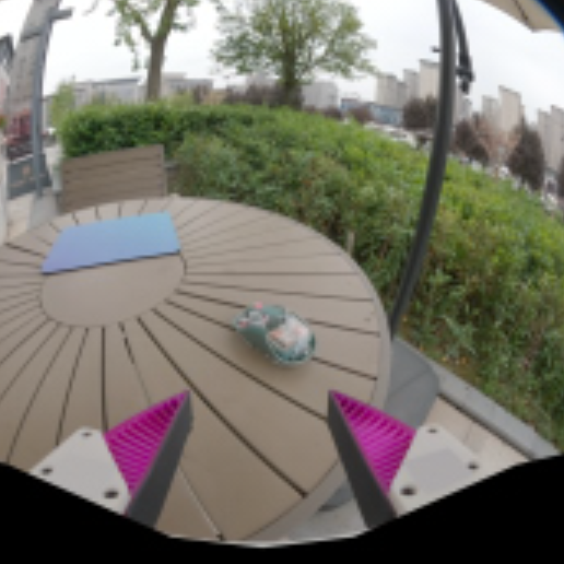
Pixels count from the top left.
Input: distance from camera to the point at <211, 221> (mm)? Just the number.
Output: 595
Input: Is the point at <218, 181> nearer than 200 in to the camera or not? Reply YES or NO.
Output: YES
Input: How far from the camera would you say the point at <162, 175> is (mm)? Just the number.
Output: 1118
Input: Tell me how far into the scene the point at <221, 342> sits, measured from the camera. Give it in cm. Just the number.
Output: 30.5
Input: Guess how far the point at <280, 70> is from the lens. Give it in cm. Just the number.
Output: 524.3
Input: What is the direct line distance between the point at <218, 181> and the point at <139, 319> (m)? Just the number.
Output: 2.365
